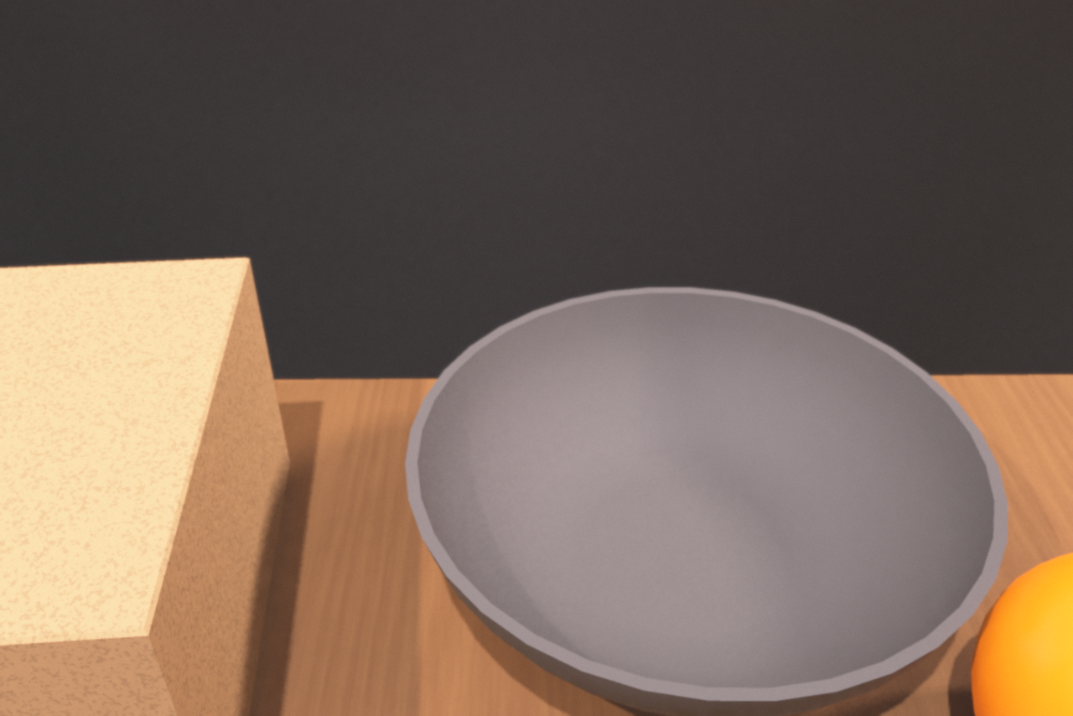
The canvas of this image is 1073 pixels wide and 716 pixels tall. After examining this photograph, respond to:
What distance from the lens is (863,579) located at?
0.876ft

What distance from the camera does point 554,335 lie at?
30.9 cm

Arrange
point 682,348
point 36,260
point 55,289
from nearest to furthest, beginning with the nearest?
point 55,289 < point 682,348 < point 36,260

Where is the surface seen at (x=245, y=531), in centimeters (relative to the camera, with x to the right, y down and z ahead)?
(-7.1, 4.2, 25.0)

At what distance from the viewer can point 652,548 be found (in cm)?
28.2

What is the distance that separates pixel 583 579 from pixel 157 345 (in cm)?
12.3

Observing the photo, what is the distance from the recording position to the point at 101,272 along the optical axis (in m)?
0.263

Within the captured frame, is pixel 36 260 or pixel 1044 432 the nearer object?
pixel 1044 432

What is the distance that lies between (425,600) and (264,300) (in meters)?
0.413

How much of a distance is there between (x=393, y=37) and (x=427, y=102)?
40 mm

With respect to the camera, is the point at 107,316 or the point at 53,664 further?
the point at 107,316

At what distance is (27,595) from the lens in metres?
0.180

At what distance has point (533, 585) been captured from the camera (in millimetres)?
267

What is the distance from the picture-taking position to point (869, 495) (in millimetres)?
285

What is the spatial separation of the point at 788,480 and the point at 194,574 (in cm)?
17.1

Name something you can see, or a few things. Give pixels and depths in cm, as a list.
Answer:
- bowl (705,500): 29.6 cm

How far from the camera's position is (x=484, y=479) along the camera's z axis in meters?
0.285

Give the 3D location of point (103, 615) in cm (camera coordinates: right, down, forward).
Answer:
(-7.4, 4.4, 17.6)
